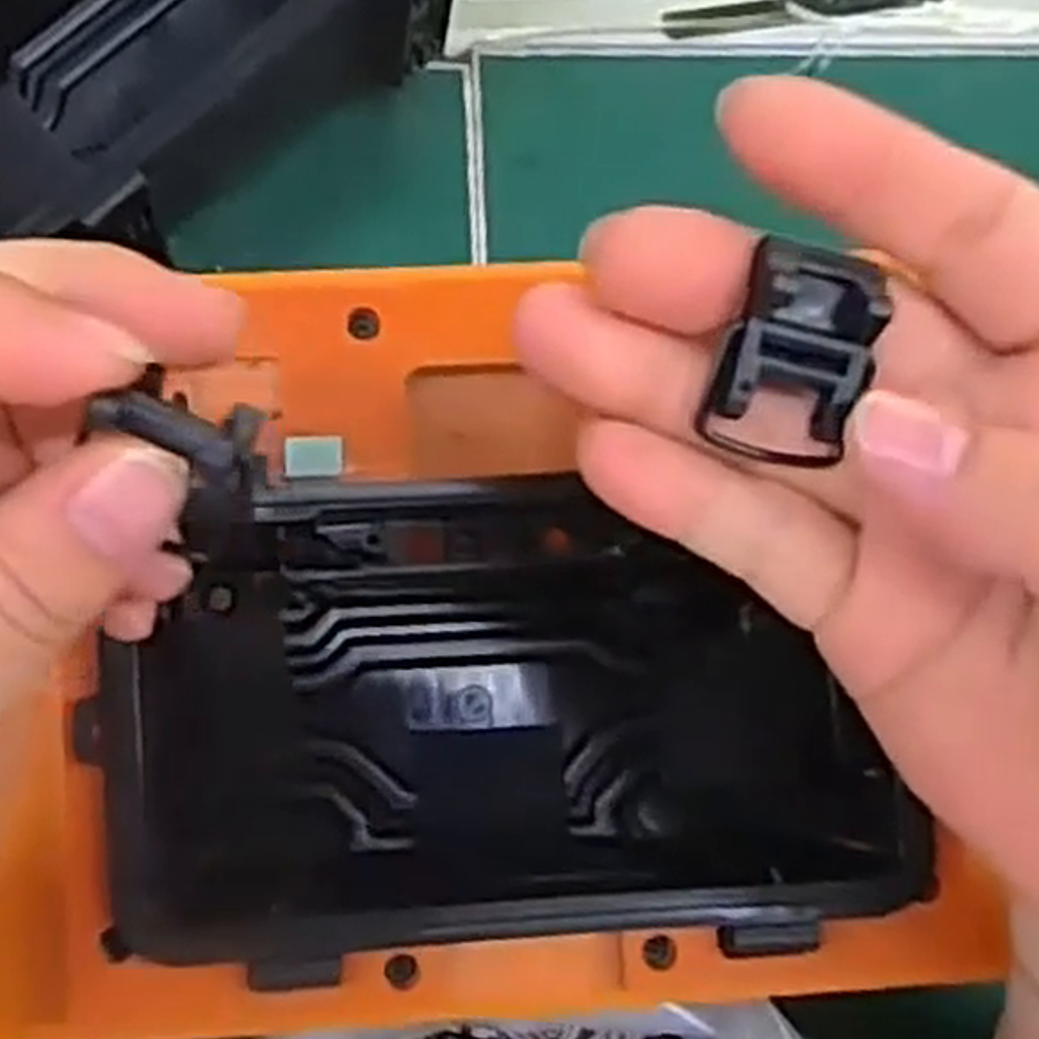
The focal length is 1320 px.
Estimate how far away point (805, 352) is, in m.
0.193
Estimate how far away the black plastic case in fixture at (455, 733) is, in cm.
32.3
